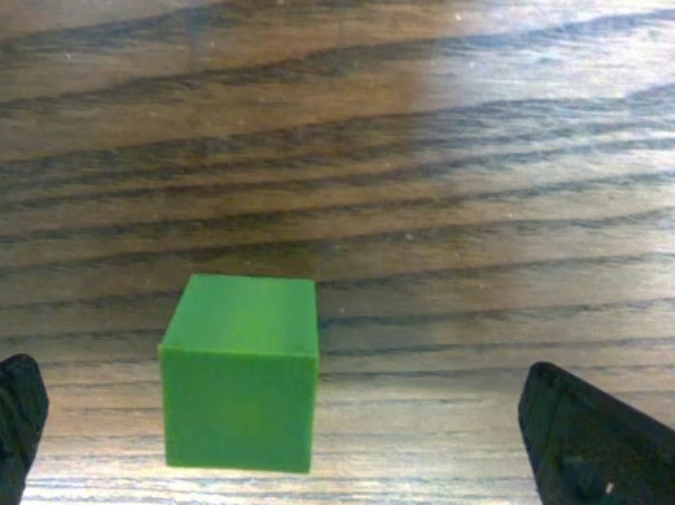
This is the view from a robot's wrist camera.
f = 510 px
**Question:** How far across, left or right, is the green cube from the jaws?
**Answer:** Left 0.7 centimetres.

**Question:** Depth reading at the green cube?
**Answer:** Approx. 8.1 centimetres.

